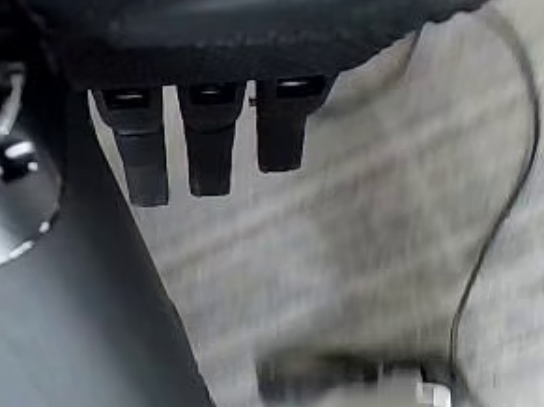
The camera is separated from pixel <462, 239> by 61.6 centimeters.
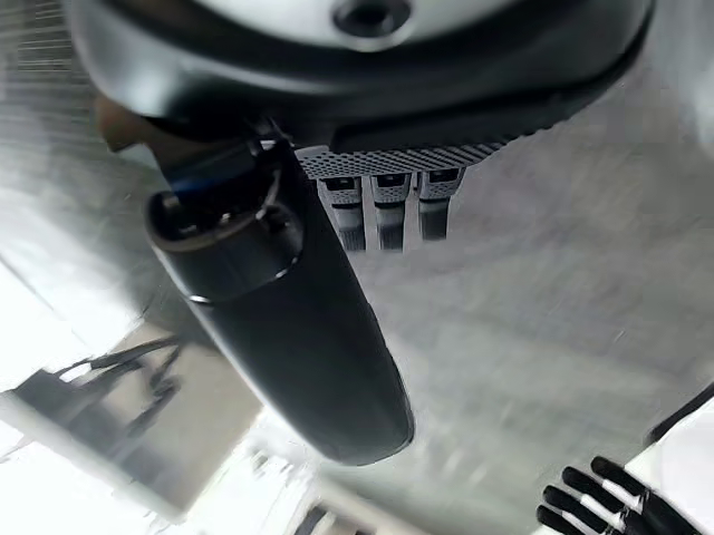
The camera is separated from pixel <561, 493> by 29.3 centimeters.
